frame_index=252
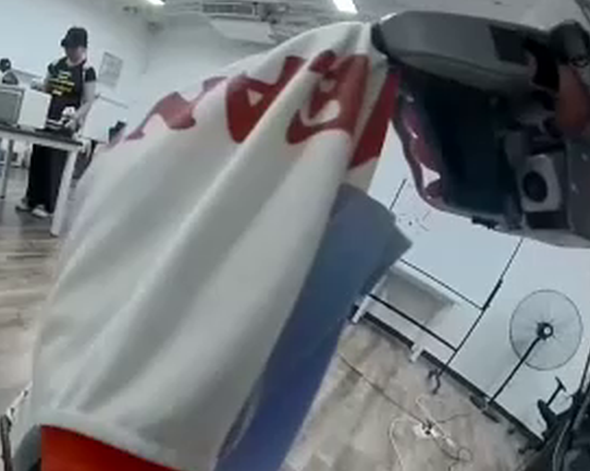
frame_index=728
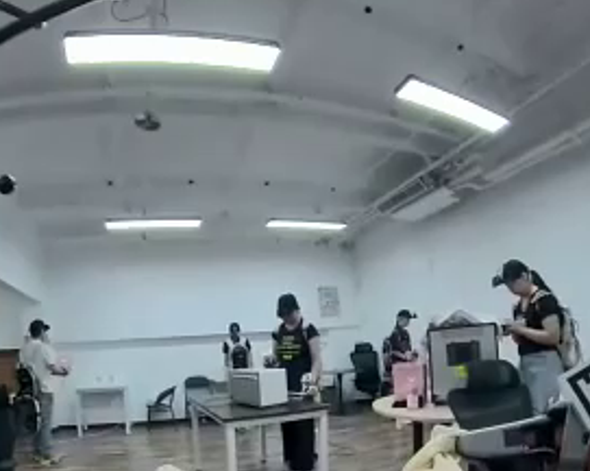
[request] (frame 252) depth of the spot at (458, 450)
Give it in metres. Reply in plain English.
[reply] 2.04 metres.
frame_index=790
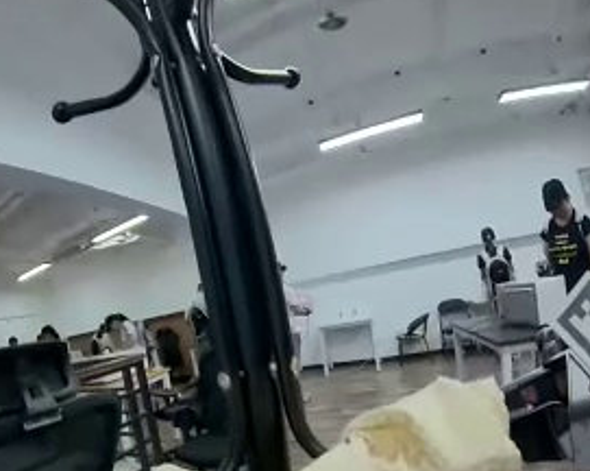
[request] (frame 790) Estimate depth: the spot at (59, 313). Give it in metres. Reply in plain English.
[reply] About 4.49 metres from the camera.
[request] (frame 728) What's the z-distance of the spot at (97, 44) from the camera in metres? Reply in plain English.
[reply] That's 1.54 metres.
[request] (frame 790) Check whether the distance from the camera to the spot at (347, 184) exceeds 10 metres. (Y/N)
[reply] N
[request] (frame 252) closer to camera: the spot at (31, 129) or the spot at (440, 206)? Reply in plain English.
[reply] The spot at (440, 206) is nearer the lens.
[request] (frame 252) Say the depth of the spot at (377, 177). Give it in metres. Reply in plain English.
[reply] Close to 4.33 metres.
